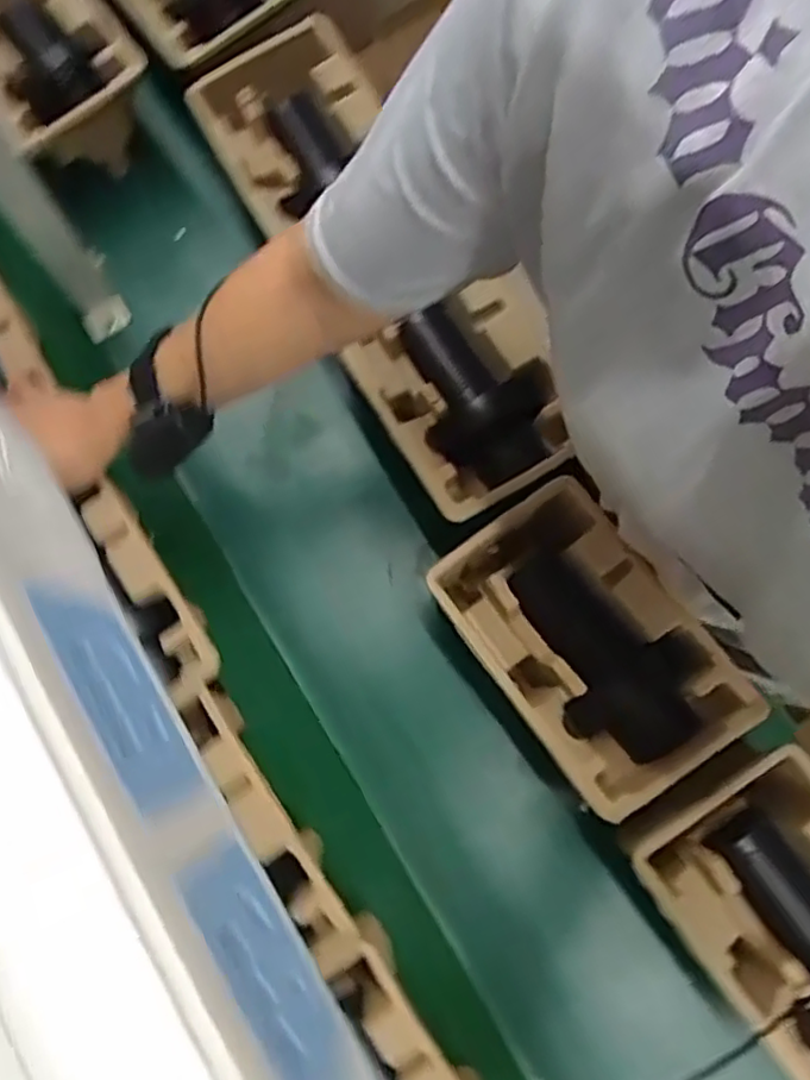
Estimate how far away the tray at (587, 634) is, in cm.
56.9
